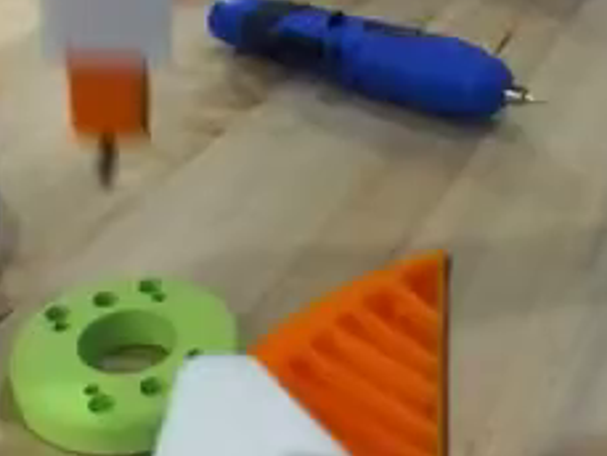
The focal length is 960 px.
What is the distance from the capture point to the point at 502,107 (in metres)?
0.567

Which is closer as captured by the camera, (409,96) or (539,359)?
(539,359)

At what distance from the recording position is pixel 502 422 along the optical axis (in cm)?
38.0

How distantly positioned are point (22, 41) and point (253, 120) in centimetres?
18.6

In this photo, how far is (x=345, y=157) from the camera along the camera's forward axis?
1.800 ft

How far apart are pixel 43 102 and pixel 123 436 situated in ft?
0.965

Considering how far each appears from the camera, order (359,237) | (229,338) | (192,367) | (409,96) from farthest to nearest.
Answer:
(409,96), (359,237), (229,338), (192,367)

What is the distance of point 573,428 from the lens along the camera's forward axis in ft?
1.242

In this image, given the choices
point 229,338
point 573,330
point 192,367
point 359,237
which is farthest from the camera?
point 359,237

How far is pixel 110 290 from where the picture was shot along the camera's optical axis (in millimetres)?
419

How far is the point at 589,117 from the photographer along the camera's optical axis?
1.935ft

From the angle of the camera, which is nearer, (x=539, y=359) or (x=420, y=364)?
(x=420, y=364)

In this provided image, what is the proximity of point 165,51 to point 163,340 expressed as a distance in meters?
0.185

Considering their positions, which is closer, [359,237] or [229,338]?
[229,338]

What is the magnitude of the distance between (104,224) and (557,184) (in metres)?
0.243

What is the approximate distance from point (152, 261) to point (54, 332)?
8.1cm

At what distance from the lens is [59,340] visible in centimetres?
39.4

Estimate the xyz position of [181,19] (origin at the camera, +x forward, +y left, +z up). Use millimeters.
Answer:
(701, 84, 146)

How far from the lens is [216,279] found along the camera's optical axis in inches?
18.03

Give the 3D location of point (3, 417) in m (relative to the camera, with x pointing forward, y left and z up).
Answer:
(0.389, 0.114, -0.073)

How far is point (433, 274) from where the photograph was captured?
0.580 ft

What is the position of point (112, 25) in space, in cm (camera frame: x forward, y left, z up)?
(24.9, 4.6, 5.0)

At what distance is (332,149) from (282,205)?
6.3cm
